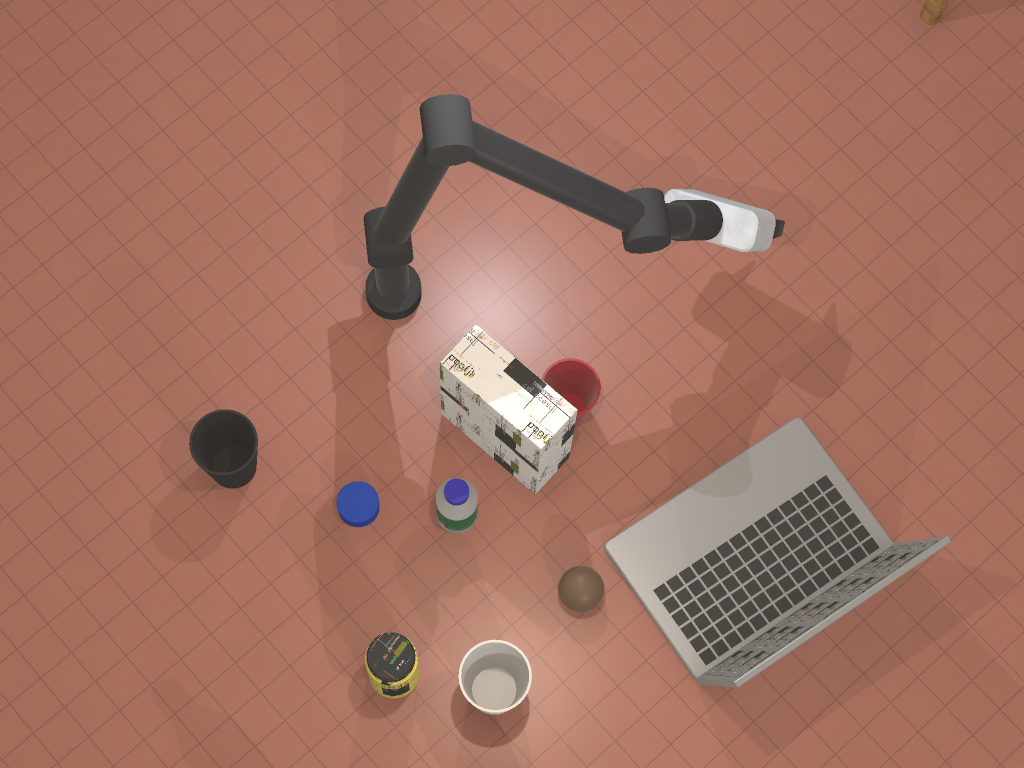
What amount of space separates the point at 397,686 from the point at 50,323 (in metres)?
0.661

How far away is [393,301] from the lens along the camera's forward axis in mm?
2546

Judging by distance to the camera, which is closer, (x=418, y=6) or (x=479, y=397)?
(x=479, y=397)

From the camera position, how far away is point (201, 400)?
8.323 feet

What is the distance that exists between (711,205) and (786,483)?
375 mm

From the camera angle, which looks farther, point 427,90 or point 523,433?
point 427,90

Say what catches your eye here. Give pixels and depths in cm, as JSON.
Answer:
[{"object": "cylinder", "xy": [358, 504], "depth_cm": 247.2}, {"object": "cup", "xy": [495, 676], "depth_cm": 243.4}]

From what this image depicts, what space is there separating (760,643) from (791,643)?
0.121 meters

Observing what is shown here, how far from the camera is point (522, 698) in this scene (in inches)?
91.72

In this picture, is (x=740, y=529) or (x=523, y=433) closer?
(x=523, y=433)

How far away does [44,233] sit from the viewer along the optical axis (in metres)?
2.601

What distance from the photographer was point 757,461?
2.515m

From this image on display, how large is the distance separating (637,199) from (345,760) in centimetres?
75.0

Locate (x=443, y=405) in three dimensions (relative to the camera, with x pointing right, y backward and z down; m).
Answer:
(-0.085, -2.494, 0.027)

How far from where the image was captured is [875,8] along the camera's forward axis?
2.726m

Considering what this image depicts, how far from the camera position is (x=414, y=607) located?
246.2 cm

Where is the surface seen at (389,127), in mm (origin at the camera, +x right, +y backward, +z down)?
(-161, -2657, -337)

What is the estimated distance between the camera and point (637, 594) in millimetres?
2462
